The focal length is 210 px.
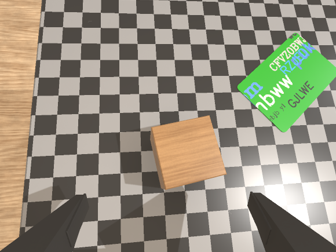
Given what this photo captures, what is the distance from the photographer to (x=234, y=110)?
0.17 m

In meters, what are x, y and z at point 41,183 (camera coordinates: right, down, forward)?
(-0.086, 0.040, 0.142)

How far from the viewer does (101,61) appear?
17.0 cm

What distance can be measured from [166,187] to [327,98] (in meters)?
0.17

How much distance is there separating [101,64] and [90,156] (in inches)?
2.94

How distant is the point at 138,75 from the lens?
0.17 m

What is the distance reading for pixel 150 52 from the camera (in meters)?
0.18

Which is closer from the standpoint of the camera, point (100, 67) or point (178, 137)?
point (178, 137)

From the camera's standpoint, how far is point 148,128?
15.9 cm

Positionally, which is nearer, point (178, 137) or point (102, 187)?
point (178, 137)

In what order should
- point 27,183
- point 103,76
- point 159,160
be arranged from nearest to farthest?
point 159,160, point 27,183, point 103,76

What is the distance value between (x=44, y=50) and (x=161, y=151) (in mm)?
130

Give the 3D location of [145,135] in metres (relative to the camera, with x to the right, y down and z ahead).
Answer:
(-0.017, 0.008, 0.157)

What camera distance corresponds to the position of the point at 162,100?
16.6cm

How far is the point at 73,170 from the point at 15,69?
3.637 ft

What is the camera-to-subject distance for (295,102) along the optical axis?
176 mm

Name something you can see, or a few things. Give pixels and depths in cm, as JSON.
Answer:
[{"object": "block", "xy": [186, 152], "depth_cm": 12.0}, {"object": "card", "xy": [288, 81], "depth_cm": 18.1}]

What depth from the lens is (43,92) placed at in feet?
0.52
